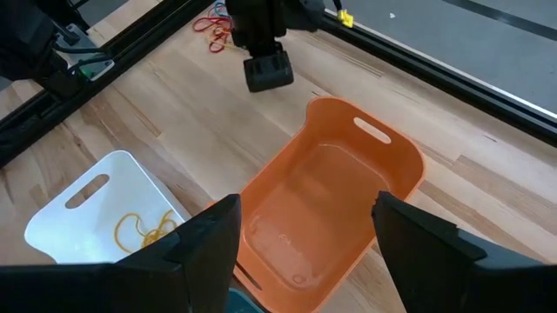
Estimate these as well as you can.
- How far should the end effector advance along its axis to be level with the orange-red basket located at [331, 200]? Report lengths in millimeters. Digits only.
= 208
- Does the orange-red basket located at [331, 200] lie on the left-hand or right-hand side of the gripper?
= right
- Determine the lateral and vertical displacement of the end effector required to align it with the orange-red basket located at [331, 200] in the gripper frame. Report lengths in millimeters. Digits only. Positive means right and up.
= (45, -115)
